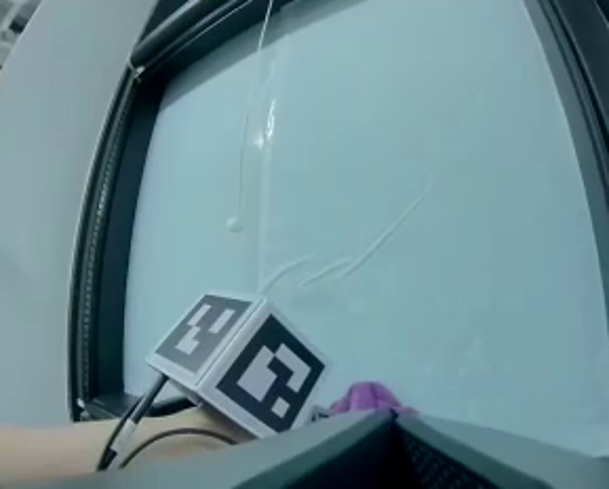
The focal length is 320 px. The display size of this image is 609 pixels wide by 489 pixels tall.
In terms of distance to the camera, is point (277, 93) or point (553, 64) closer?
point (553, 64)

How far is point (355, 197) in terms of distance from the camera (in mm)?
362

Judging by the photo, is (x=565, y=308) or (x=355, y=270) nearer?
(x=565, y=308)

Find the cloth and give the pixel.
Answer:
(365, 403)

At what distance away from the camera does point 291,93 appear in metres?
0.474

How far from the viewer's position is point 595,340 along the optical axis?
186 millimetres

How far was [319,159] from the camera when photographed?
0.409 metres

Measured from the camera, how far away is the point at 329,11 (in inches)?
18.86

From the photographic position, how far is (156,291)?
57.7 centimetres

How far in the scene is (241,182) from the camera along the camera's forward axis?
1.613ft

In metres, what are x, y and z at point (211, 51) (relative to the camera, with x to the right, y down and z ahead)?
(-0.219, -0.418, 0.660)

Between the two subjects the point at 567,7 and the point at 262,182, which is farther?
the point at 262,182

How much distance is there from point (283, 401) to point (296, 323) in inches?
8.22

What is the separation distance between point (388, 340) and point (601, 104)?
0.281 metres

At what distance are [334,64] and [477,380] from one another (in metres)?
0.451

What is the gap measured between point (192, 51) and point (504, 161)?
67.9 centimetres

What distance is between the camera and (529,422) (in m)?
0.204

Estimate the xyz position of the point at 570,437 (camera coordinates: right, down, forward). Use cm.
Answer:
(21.4, 16.7, 18.0)
